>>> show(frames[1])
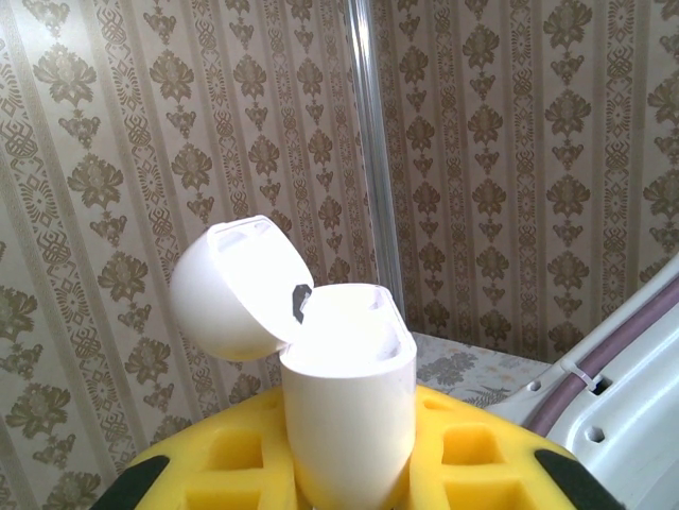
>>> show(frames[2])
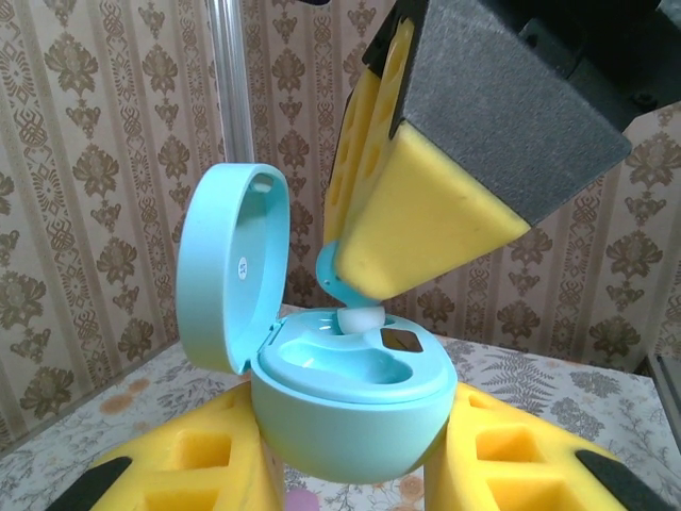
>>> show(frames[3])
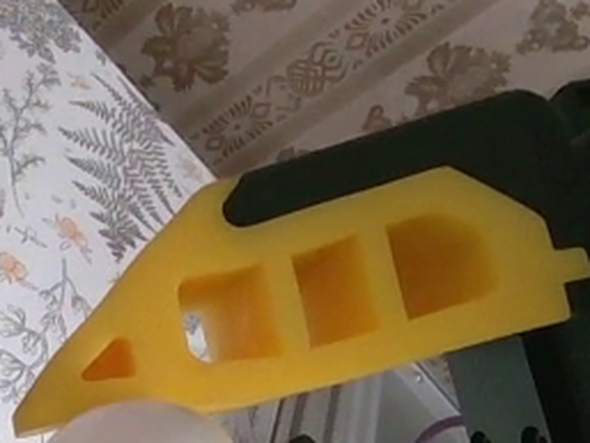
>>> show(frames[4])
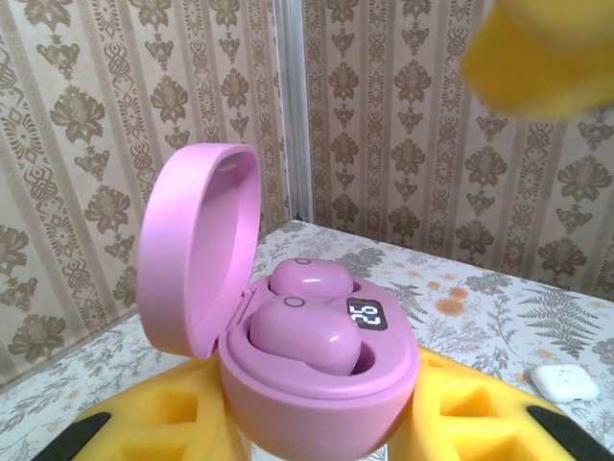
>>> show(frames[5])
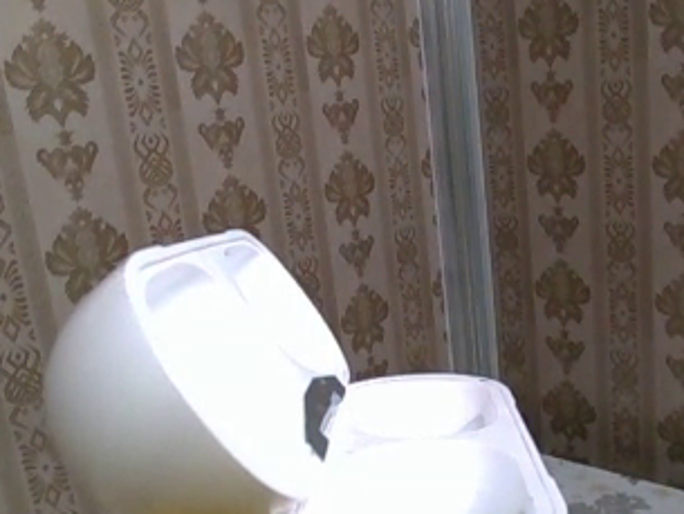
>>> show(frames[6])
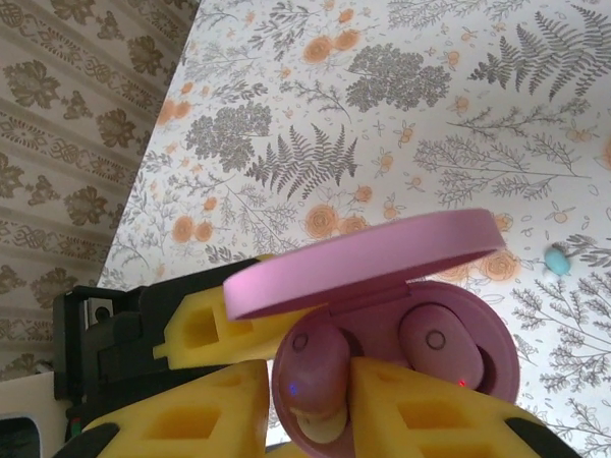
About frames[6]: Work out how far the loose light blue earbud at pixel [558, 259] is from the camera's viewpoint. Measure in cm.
32.3 cm.

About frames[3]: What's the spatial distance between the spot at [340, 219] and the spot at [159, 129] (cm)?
52.7 cm.

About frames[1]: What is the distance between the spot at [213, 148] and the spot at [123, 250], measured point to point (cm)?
21.6 cm.

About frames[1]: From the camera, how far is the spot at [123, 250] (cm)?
59.1 cm.

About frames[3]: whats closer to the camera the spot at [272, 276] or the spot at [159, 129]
The spot at [272, 276].

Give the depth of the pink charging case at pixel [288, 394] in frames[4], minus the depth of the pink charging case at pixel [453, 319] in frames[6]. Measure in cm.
-3.3 cm.

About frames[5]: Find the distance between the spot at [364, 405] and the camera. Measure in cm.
9.3 cm.

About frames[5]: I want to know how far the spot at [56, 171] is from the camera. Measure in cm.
66.8 cm.

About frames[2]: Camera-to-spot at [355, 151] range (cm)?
11.7 cm.

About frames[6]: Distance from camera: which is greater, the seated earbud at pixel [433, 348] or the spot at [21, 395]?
The spot at [21, 395].

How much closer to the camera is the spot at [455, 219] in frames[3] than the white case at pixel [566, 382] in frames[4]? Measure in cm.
29.4 cm.

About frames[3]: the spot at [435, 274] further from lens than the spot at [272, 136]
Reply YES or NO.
NO.

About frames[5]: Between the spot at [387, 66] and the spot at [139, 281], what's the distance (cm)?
85.9 cm.

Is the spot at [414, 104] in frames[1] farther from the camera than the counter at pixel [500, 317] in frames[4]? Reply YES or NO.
YES.

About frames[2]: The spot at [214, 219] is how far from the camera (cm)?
6.2 cm.

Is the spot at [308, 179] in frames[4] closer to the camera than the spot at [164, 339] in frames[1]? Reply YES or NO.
NO.

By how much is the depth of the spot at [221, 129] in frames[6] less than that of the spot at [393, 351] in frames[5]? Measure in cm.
36.7 cm.

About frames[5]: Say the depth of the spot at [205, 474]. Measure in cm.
6.0 cm.

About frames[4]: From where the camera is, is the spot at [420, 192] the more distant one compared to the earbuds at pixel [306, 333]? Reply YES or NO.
YES.

